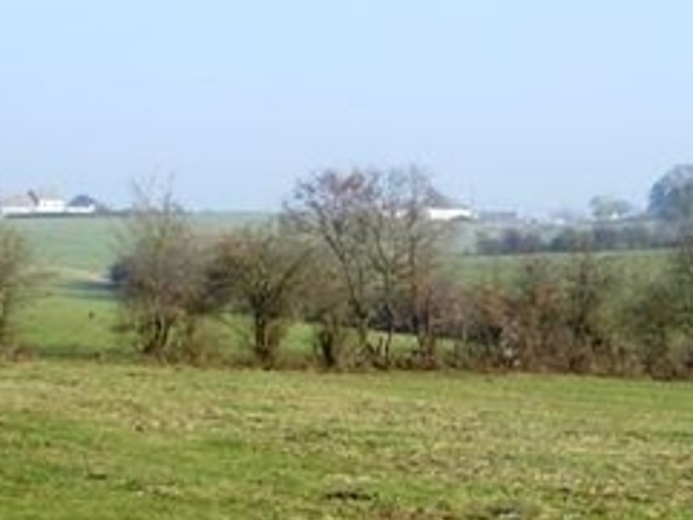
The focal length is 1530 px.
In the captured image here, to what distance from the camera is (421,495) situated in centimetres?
1892

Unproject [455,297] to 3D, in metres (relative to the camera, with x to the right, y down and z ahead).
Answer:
(3.95, 1.35, 55.19)

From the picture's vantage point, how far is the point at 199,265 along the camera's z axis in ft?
171

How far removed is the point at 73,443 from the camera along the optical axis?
76.2 feet

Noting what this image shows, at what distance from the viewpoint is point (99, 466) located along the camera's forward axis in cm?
2105

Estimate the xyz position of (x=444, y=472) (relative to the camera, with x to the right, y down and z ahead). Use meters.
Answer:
(1.36, 2.97, 21.20)

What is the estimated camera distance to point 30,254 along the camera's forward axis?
5133cm

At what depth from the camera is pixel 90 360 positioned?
49.6 metres

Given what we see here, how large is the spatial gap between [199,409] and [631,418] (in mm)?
10001

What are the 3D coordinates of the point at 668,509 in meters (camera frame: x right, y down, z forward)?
(3.87, 3.00, 17.99)

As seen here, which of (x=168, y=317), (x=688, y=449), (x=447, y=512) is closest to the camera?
(x=447, y=512)

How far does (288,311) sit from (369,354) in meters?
3.28

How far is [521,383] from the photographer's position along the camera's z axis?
46.9 meters

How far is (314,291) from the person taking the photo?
2069 inches

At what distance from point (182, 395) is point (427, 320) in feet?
73.4

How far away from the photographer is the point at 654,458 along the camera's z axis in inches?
933

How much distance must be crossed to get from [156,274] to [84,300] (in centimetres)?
1330

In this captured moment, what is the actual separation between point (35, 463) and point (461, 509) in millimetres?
6485

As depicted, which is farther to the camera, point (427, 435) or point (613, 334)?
point (613, 334)

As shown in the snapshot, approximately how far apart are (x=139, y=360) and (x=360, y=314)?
8.42 m

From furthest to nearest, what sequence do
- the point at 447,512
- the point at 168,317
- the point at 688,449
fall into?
the point at 168,317
the point at 688,449
the point at 447,512

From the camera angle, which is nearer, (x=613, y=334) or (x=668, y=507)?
(x=668, y=507)

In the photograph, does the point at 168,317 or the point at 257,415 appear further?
the point at 168,317
